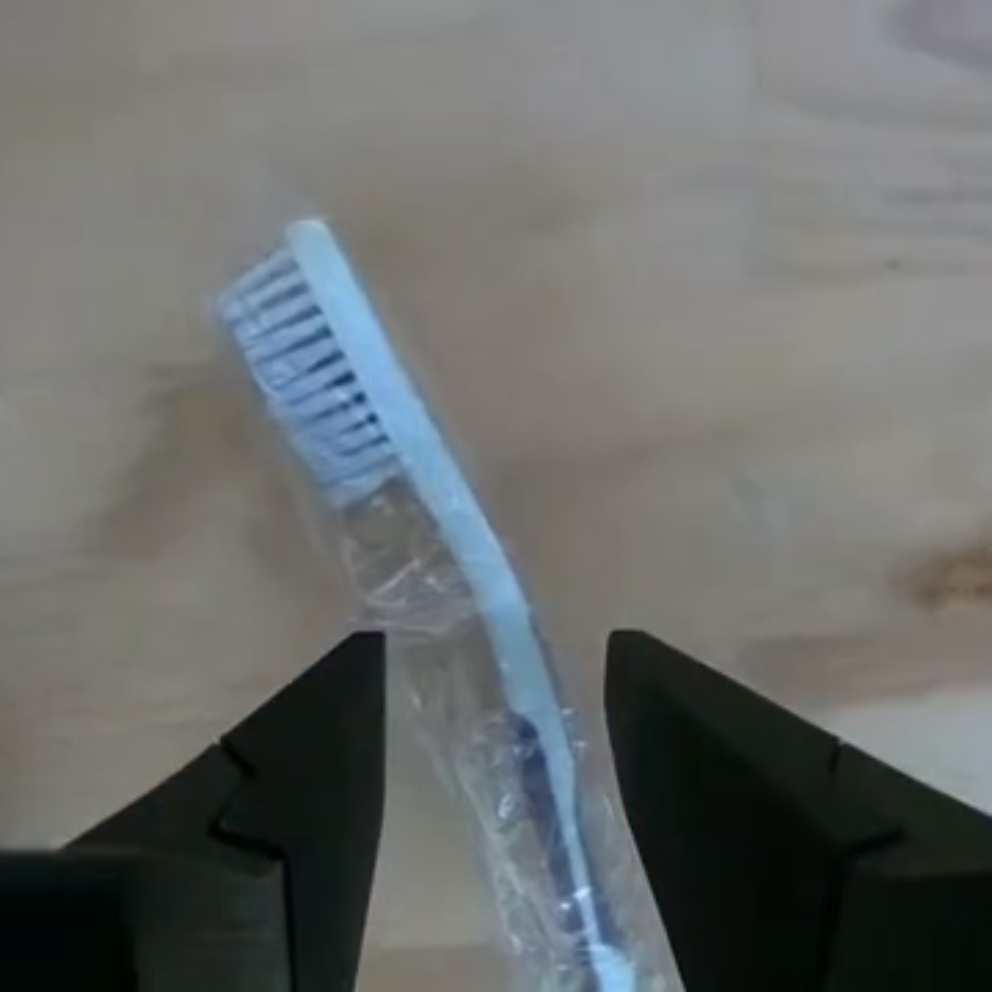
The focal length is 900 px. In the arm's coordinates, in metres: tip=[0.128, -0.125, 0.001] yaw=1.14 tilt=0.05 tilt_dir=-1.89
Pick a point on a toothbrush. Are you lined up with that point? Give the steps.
Toothbrush: pixel (296, 312)
Where the gripper would land: (490, 621)
Offset right in the picture ≈ -0.026 m
Offset up in the picture ≈ 0.040 m
Picture right, in the arm's axes = (cos(yaw), sin(yaw)) = (cos(1.14), sin(1.14)) = (0.418, 0.909)
Picture up, in the arm's axes = (-sin(yaw), cos(yaw)) = (-0.909, 0.418)
Move = offset right × picture right + offset up × picture up = -0.026 × (0.418, 0.909) + 0.040 × (-0.909, 0.418) = (-0.047, -0.007) m
Goal = tip + move = (0.128, -0.125) + (-0.047, -0.007) = (0.081, -0.132) m
Length of the move = √((-0.047)² + (-0.007)²) = 0.048 m
Lined up (within 0.02 m)? 0.048 ≥ 0.02, so no
